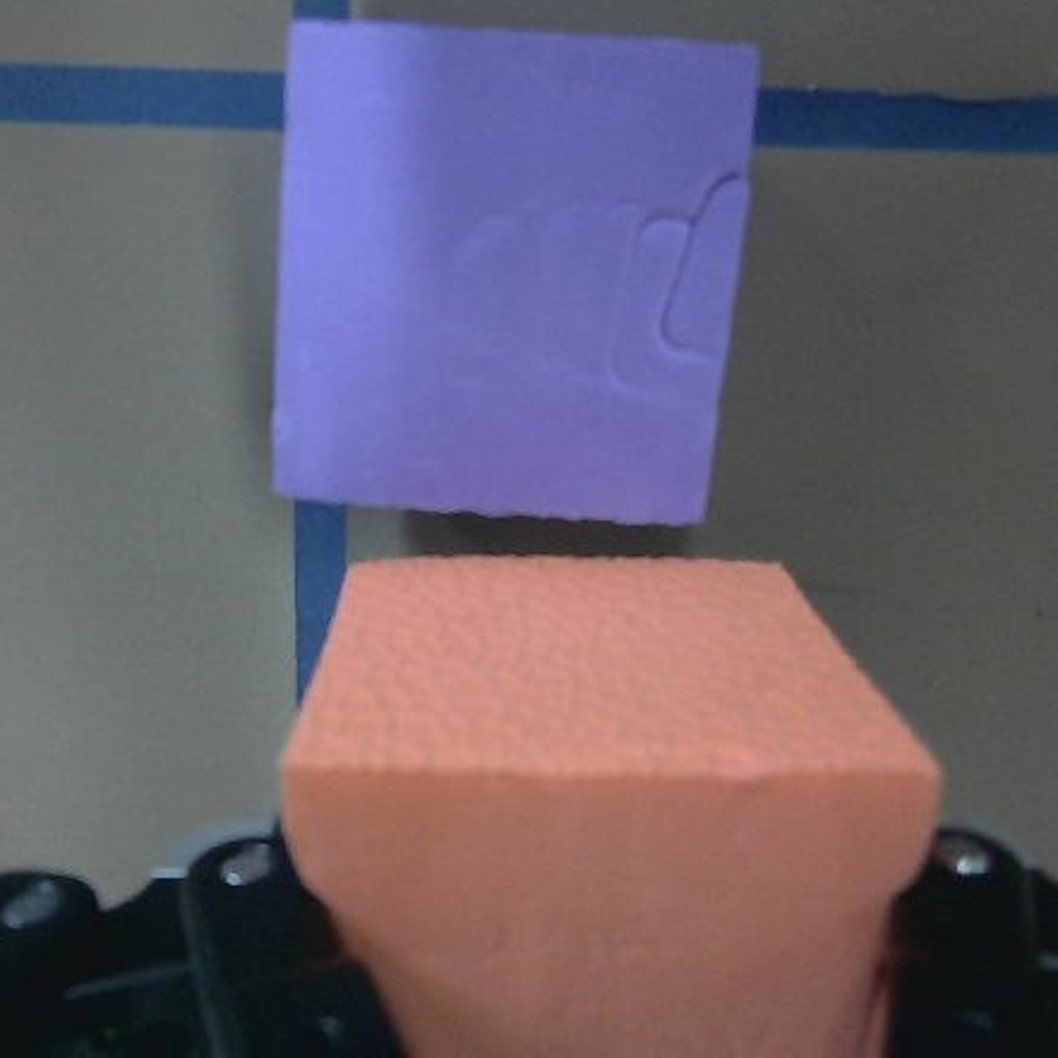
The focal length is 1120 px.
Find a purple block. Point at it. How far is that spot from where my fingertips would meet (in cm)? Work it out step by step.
Where the fingertips would meet: at (573, 750), depth ≈ 15.9 cm
Purple block: at (519, 267), depth ≈ 14.2 cm
Forward = object depth - fingertip depth = 14.2 - 15.9 = -1.7 cm
Right of the fingertips ≈ -0.8 cm
Down from the fingertips ≈ -6.5 cm
Straight-line distance = sqrt(forward^2 + right^2 + down^2) = sqrt((-1.7)^2 + (-0.8)^2 + (-6.5)^2) = 6.8 cm
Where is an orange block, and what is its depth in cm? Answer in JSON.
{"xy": [615, 747], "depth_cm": 10.6}
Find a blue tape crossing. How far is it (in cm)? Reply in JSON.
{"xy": [238, 99], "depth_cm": 19.6}
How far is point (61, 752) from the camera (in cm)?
22.6
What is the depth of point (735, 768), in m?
0.103
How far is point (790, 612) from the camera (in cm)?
13.8
